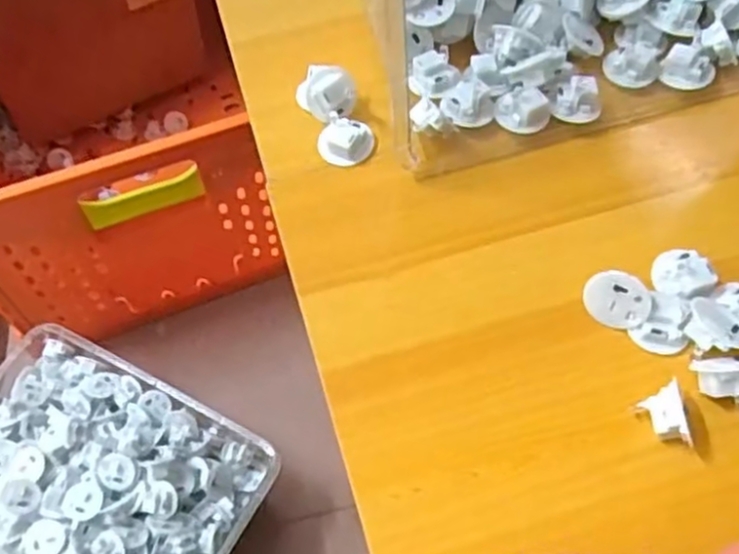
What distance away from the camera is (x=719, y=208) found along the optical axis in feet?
1.430

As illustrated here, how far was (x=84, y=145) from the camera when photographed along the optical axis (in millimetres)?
1101

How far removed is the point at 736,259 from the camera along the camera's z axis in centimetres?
41.8

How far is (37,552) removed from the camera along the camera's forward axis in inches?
25.47

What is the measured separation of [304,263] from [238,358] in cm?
57.5

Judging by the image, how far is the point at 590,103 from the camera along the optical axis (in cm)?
45.0

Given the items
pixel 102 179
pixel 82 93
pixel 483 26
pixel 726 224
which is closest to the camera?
pixel 726 224

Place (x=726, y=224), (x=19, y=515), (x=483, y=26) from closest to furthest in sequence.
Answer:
(x=726, y=224)
(x=483, y=26)
(x=19, y=515)

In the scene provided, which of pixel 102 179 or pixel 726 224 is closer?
pixel 726 224

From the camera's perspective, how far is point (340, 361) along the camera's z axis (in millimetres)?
387

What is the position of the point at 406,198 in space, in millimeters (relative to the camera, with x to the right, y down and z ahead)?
(21, -46, 442)

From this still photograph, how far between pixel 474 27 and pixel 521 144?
0.084 m

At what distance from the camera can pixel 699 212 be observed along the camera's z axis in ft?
1.430

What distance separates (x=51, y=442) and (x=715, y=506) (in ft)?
1.944

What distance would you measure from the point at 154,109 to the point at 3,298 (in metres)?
0.425

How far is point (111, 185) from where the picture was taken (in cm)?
76.1

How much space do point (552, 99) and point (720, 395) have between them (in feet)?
0.639

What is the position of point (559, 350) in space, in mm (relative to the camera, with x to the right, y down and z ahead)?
(98, 38, 394)

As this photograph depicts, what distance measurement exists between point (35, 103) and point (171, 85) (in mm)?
198

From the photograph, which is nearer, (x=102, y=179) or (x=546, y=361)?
(x=546, y=361)

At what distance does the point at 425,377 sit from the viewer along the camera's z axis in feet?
1.257

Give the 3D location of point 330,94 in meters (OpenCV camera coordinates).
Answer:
(-0.023, -0.108, 0.450)

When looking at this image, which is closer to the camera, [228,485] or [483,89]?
[483,89]
